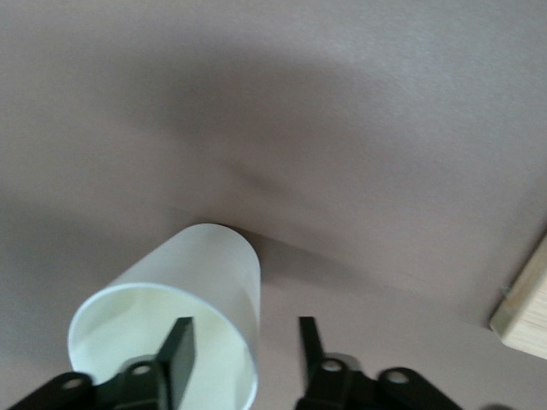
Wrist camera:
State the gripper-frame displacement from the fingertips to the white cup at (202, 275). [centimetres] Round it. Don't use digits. left two centimetres; up three centimetres; back one centimetre
